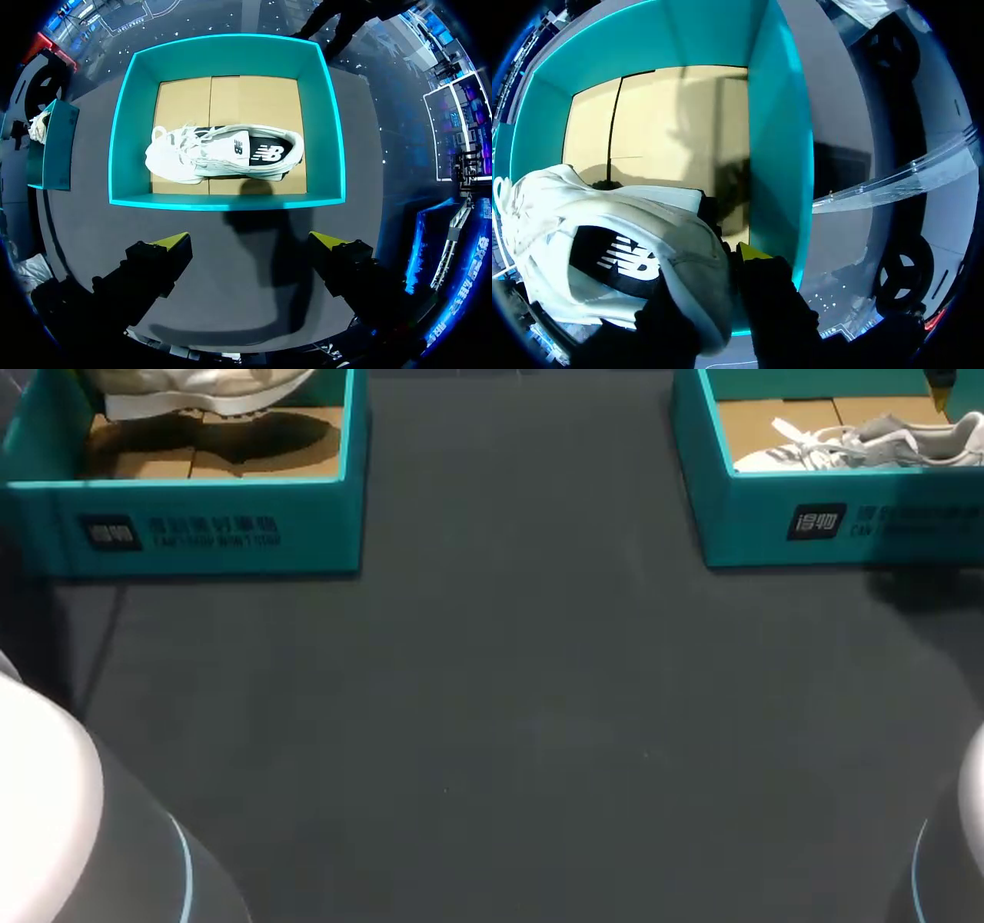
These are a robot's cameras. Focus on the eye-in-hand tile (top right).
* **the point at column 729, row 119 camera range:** 8.2 inches
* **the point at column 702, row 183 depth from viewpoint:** 8.3 inches
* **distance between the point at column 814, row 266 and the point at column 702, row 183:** 9.4 inches
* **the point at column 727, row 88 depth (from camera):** 8.1 inches
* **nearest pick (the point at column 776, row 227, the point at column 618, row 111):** The point at column 776, row 227
